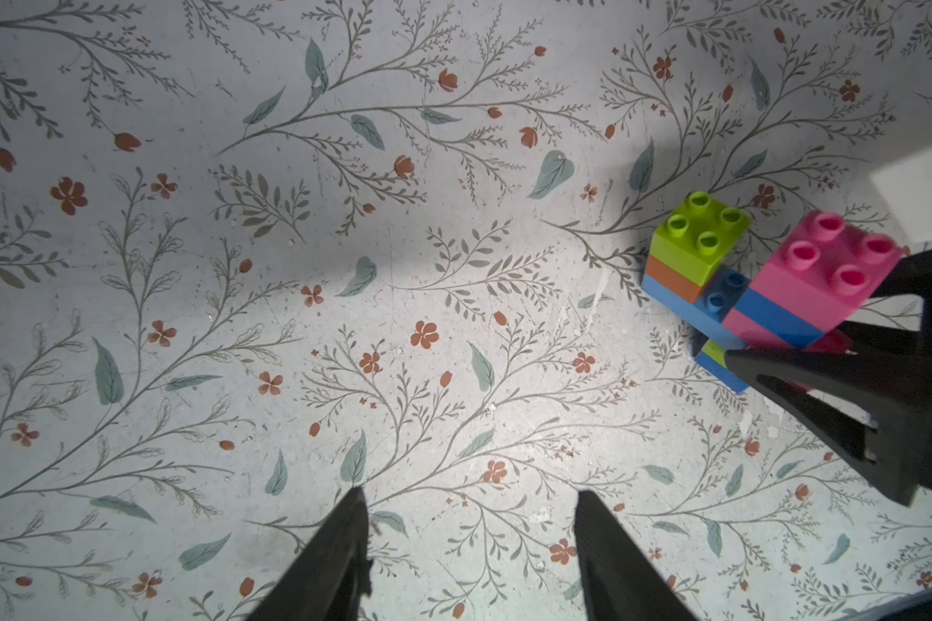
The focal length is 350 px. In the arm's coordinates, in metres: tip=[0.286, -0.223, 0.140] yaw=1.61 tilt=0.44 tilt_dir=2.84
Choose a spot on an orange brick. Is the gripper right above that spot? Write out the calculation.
Orange brick: pixel (675, 276)
Where the gripper would land: (451, 385)
Gap right in the picture ~ 0.120 m
Gap up in the picture ~ 0.062 m
Picture right, in the arm's axes = (cos(yaw), sin(yaw)) = (cos(1.61), sin(1.61)) = (-0.039, 0.999)
Picture up, in the arm's axes = (-sin(yaw), cos(yaw)) = (-0.999, -0.039)
Move = gap right * picture right + gap up * picture up = 0.120 * (-0.039, 0.999) + 0.062 * (-0.999, -0.039) = (-0.067, 0.117) m
New position = tip + move = (0.286, -0.223) + (-0.067, 0.117) = (0.219, -0.106) m
Distance to move = sqrt((-0.067)**2 + 0.117**2) = 0.135 m
Lined up (within 0.02 m)? 0.135 >= 0.02, so no
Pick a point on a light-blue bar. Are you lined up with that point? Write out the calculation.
Light-blue bar: pixel (719, 301)
Where the gripper would land: (451, 385)
Gap right in the picture ~ 0.141 m
Gap up in the picture ~ 0.050 m
Picture right, in the arm's axes = (cos(yaw), sin(yaw)) = (cos(1.61), sin(1.61)) = (-0.039, 0.999)
Picture up, in the arm's axes = (-sin(yaw), cos(yaw)) = (-0.999, -0.039)
Move = gap right * picture right + gap up * picture up = 0.141 * (-0.039, 0.999) + 0.050 * (-0.999, -0.039) = (-0.055, 0.139) m
New position = tip + move = (0.286, -0.223) + (-0.055, 0.139) = (0.231, -0.084) m
Distance to move = sqrt((-0.055)**2 + 0.139**2) = 0.149 m
Lined up (within 0.02 m)? 0.149 >= 0.02, so no
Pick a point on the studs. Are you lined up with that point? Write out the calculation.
Studs: pixel (700, 199)
Where the gripper would land: (451, 385)
Gap right in the picture ~ 0.121 m
Gap up in the picture ~ 0.097 m
Picture right, in the arm's axes = (cos(yaw), sin(yaw)) = (cos(1.61), sin(1.61)) = (-0.039, 0.999)
Picture up, in the arm's axes = (-sin(yaw), cos(yaw)) = (-0.999, -0.039)
Move = gap right * picture right + gap up * picture up = 0.121 * (-0.039, 0.999) + 0.097 * (-0.999, -0.039) = (-0.102, 0.117) m
New position = tip + move = (0.286, -0.223) + (-0.102, 0.117) = (0.184, -0.106) m
Distance to move = sqrt((-0.102)**2 + 0.117**2) = 0.155 m
Lined up (within 0.02 m)? 0.155 >= 0.02, so no
